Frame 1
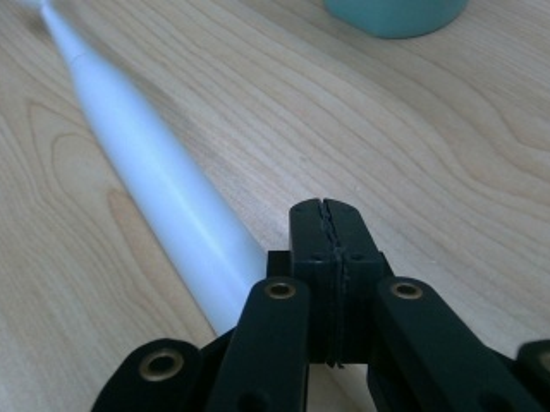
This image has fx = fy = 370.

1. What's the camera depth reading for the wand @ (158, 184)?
13.5 centimeters
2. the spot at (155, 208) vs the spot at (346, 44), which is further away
the spot at (346, 44)
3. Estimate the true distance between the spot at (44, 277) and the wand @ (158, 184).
5.3 centimeters
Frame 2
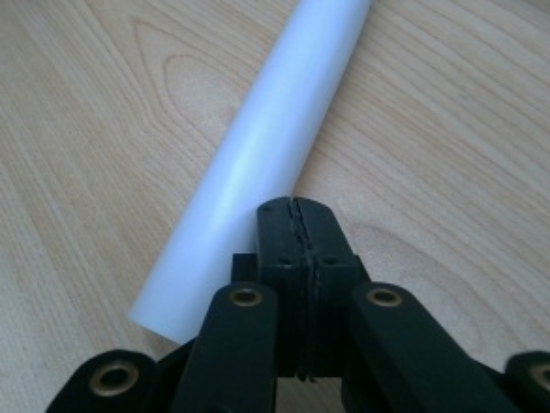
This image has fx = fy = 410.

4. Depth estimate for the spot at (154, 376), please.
5.6 centimeters
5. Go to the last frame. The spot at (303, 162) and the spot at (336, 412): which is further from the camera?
the spot at (303, 162)
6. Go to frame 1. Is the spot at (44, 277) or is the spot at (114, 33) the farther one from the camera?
the spot at (114, 33)
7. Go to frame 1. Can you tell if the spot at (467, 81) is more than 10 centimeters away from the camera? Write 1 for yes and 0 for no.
1
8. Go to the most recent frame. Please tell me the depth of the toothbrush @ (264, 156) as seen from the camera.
11.9 centimeters
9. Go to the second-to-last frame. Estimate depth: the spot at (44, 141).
16.5 centimeters
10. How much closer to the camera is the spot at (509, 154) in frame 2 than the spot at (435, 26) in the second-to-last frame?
3.7 centimeters
